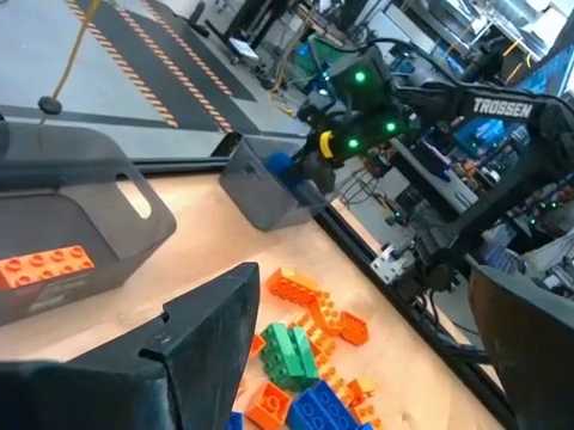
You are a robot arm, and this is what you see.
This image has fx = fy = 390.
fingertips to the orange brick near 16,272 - 316 mm
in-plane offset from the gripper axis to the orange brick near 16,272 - 253 mm left, 86 mm down
